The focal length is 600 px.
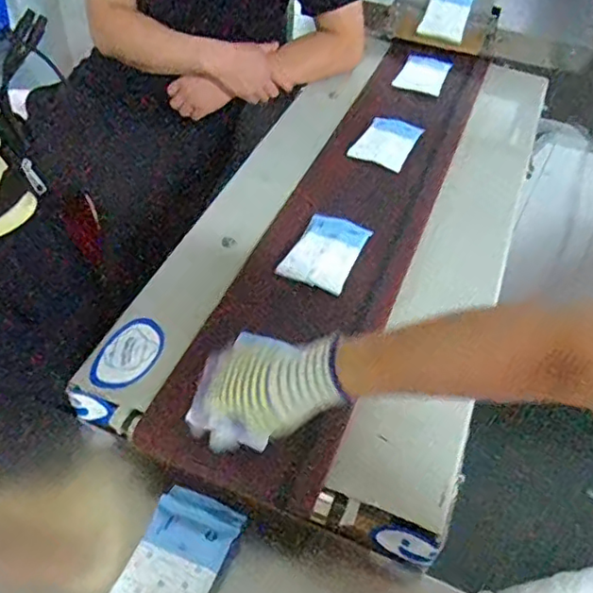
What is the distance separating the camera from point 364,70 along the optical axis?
3.757 ft

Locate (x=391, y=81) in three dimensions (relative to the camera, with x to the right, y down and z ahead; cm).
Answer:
(18.2, -41.2, 114.4)

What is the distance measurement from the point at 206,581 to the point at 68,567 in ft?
1.74

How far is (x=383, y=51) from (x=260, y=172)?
0.40m

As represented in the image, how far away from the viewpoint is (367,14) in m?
1.14

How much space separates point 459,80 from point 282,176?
1.356 ft

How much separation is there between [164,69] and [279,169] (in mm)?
268

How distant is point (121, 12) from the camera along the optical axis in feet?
3.44

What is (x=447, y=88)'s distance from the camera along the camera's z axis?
1.14 metres

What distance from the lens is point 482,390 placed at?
45.3 centimetres

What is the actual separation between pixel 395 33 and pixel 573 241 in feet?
2.34

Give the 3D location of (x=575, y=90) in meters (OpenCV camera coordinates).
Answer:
(0.561, -0.415, 1.199)

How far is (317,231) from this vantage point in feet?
2.69

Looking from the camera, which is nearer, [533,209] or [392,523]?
[392,523]

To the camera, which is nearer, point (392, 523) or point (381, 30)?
point (392, 523)

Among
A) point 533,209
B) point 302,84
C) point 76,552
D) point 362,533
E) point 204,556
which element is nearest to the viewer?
point 204,556

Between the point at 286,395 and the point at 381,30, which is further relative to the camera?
the point at 381,30

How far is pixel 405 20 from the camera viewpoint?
3.880 feet

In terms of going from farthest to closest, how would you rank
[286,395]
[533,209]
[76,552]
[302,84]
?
[533,209], [302,84], [76,552], [286,395]

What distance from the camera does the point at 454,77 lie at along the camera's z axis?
115.0 centimetres

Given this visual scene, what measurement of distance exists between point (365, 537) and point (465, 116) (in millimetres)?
819

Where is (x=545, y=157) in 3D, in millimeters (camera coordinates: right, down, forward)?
(554, -310, 1327)

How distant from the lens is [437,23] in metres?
1.19
